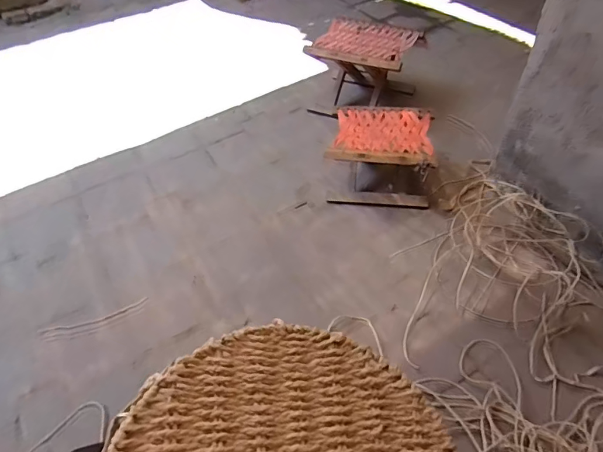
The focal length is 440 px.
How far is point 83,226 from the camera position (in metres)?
1.253

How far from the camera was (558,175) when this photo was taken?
42.99 inches

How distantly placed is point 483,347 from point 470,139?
2.521 ft

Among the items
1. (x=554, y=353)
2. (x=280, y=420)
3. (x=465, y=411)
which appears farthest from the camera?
(x=554, y=353)

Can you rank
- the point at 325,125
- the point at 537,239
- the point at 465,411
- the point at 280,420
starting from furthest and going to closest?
the point at 325,125 → the point at 537,239 → the point at 465,411 → the point at 280,420

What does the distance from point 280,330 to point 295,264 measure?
2.474ft

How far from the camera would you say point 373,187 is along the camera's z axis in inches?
52.11

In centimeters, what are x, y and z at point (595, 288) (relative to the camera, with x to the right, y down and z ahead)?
(72.4, 15.3, 108.0)

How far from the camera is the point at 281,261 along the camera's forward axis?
113.4cm

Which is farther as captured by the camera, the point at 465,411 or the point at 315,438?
the point at 465,411

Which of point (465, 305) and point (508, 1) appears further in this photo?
point (508, 1)

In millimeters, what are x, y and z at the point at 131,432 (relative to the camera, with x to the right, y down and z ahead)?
(-118, 143, 305)

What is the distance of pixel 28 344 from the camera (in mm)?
1024

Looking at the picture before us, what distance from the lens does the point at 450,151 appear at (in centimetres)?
144.7

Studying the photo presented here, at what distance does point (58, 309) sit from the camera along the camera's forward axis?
3.549ft

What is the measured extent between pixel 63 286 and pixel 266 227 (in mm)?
543

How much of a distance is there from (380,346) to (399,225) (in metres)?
0.383

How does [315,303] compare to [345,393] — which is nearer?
[345,393]

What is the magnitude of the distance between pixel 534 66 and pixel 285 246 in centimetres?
73.1

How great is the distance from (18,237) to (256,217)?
66.8cm

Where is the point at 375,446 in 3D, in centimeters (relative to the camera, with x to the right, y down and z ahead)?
(5.9, 17.5, 34.9)

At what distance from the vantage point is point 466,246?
108.4 centimetres

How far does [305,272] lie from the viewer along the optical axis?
111.5cm
